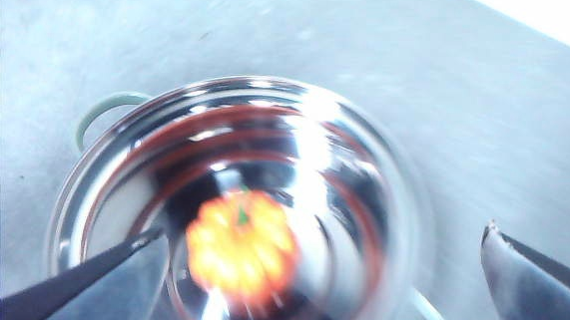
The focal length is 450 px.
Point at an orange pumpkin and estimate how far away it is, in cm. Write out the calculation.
Location: (243, 247)
Endpoints: (198, 215), (290, 281)
Size in the image = √((290 − 198)² + (281 − 215)²) = 113 px
Real size ≈ 8.0 cm
Depth = focal length × real size ÷ size in the image = 450 × 8.0 ÷ 113 = 31.9 cm
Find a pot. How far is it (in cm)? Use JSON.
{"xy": [333, 163], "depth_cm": 35.6}
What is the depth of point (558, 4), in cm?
55.6
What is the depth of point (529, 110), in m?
0.51
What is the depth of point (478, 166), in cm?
47.0
